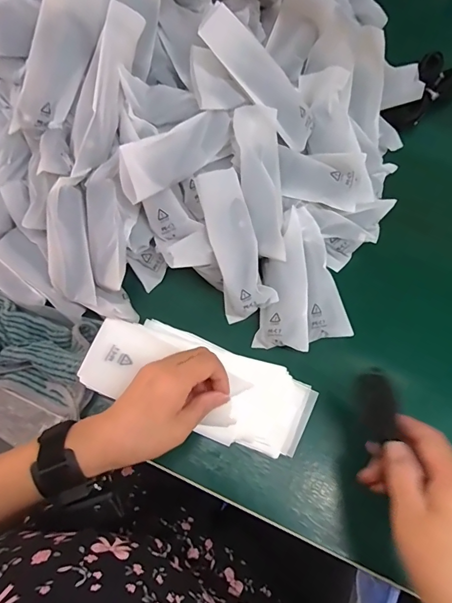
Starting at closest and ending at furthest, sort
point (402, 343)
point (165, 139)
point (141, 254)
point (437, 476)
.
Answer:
point (437, 476)
point (165, 139)
point (141, 254)
point (402, 343)

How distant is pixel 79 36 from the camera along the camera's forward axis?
0.377 meters

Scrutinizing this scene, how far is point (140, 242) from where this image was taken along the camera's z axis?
426mm

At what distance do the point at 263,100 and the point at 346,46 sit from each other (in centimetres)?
13.0

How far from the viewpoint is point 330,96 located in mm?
431

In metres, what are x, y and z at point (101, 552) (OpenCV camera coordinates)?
(-0.077, 0.155, 0.247)

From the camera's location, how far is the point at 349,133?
1.459 ft

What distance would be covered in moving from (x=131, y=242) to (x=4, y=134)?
0.165 metres

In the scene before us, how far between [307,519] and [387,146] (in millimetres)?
434

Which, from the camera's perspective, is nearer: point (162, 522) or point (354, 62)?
point (162, 522)

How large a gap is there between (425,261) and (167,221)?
17.13 inches

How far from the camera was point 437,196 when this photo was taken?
1.988 feet

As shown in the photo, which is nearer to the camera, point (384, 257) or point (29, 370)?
point (29, 370)

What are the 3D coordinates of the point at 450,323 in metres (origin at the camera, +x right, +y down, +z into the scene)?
(0.335, 0.033, 0.598)

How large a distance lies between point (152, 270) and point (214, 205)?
0.338 ft

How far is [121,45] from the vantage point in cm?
36.5

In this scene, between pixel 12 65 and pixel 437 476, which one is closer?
pixel 437 476

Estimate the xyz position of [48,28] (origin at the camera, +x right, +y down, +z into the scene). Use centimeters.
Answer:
(-16.4, -25.2, 37.1)

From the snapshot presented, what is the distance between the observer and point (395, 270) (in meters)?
0.668

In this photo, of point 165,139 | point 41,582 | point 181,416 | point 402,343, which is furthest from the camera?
point 402,343

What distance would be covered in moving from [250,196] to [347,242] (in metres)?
0.123

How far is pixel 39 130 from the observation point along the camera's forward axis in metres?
0.391

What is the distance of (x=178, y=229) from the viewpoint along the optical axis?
41.5cm
